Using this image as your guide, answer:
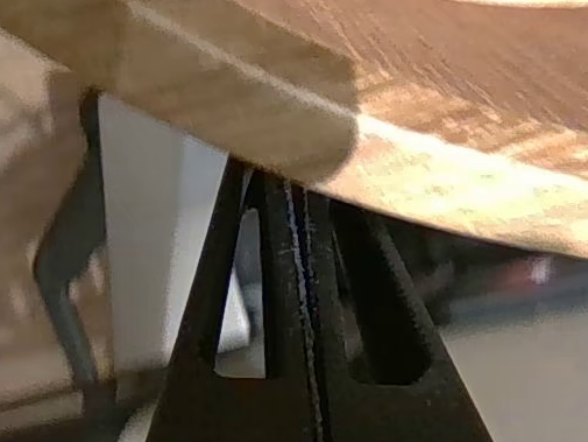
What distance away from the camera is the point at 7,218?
0.764 metres

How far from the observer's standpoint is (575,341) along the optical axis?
228mm

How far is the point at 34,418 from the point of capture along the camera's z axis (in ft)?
0.828

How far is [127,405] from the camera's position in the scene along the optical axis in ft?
0.835

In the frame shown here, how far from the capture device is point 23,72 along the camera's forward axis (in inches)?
27.73

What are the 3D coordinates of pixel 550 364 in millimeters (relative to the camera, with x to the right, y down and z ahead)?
(70, 39, 219)

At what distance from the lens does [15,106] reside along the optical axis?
712 millimetres

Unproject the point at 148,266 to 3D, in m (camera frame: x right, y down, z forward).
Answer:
(-0.098, 0.030, 0.504)

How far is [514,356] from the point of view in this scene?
0.228 metres

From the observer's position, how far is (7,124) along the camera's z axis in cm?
71.8

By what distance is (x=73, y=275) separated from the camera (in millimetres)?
532
